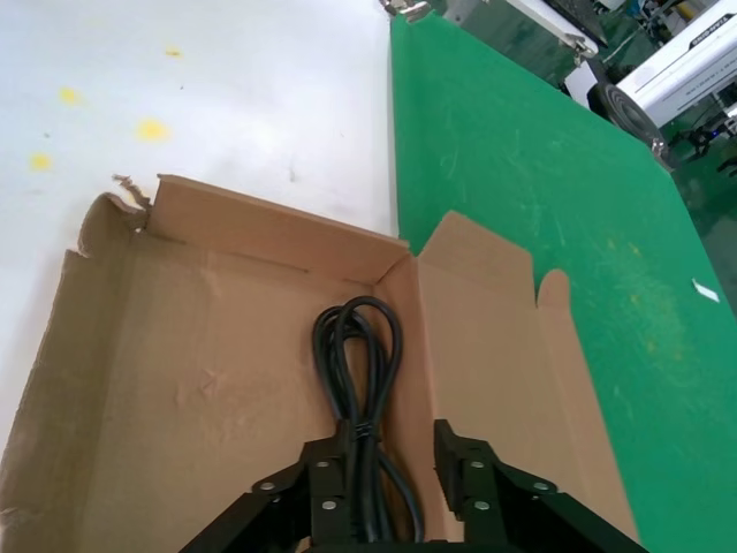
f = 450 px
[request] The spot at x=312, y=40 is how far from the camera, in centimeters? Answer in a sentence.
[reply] In this image, the depth of the spot at x=312, y=40 is roughly 47.4 centimeters.
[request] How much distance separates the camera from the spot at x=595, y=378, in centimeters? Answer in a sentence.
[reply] The spot at x=595, y=378 lies at roughly 42.9 centimeters from the camera.
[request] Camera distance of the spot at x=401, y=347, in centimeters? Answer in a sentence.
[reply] In camera coordinates, the spot at x=401, y=347 has a depth of 31.2 centimeters.
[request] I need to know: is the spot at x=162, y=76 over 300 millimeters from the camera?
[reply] Yes
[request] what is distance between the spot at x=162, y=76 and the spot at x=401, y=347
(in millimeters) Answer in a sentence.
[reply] The straight-line distance between the spot at x=162, y=76 and the spot at x=401, y=347 is 281 millimeters.
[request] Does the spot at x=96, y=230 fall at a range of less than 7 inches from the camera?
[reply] No
